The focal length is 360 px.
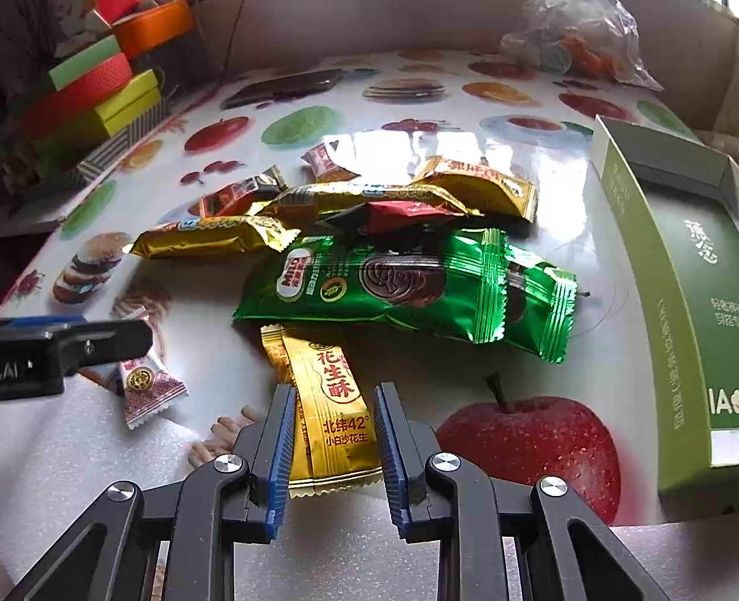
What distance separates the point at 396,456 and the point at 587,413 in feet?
0.303

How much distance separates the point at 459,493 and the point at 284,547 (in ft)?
0.252

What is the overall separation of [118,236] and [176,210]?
64 mm

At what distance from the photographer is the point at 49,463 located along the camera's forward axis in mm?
124

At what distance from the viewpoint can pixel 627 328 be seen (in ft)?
0.462

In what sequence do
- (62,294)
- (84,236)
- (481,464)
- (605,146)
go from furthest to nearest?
(84,236), (62,294), (605,146), (481,464)

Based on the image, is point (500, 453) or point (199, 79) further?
point (199, 79)

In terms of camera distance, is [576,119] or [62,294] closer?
[62,294]

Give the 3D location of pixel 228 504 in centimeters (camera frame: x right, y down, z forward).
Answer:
(-2.9, 4.5, 6.4)

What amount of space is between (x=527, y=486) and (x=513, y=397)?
63 millimetres

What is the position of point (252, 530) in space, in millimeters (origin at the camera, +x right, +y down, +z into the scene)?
(-23, 48, 61)

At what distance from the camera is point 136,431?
137 millimetres

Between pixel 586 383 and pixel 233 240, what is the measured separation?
19.1cm

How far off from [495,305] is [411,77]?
0.379 metres

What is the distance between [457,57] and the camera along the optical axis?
0.443m

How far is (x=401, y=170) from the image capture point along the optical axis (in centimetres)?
24.2

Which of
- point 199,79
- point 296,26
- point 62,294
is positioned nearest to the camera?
point 62,294

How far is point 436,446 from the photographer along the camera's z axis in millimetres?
86

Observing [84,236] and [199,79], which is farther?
[199,79]

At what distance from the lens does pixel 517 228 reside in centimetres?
19.0

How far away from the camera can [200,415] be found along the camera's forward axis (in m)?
0.145

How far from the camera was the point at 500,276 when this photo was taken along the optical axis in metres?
0.135

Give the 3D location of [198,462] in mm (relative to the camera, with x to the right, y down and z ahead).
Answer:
(-72, 70, 130)
